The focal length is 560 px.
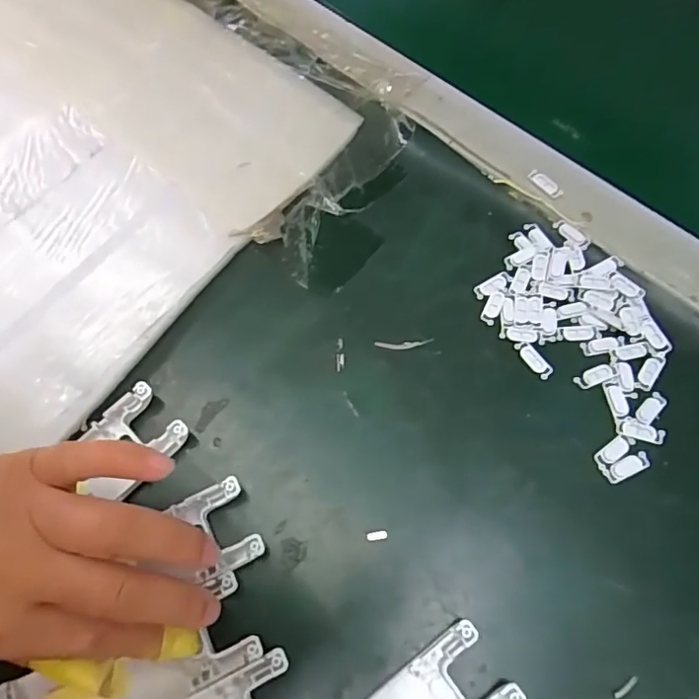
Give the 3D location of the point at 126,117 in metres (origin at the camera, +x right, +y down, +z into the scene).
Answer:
(-0.144, -0.149, 0.359)

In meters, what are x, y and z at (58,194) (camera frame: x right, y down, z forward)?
(-0.177, -0.095, 0.340)

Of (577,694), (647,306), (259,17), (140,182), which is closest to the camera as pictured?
(577,694)

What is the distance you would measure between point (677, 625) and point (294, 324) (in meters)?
0.234

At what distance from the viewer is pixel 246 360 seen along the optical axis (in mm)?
304

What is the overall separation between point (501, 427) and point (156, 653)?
0.619ft

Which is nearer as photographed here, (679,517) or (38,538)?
(38,538)

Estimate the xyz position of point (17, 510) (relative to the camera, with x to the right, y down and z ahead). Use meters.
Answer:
(-0.126, 0.061, 0.211)

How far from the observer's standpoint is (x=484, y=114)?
0.360 m

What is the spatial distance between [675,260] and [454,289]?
128mm

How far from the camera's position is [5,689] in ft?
0.772

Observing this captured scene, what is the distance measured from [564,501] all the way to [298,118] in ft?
0.902

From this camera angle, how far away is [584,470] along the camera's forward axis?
27.8 cm

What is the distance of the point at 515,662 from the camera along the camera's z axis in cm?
24.4

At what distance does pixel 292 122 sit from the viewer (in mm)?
358

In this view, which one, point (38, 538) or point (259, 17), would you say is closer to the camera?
point (38, 538)

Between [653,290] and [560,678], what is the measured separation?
0.205 m

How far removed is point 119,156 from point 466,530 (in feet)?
0.988

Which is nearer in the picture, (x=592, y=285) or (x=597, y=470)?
(x=597, y=470)

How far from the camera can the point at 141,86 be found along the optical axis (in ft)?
1.211

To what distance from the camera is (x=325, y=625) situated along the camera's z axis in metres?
0.255

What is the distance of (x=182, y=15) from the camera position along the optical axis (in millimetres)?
394

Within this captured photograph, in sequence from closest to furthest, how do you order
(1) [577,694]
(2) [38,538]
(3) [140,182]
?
(2) [38,538] → (1) [577,694] → (3) [140,182]
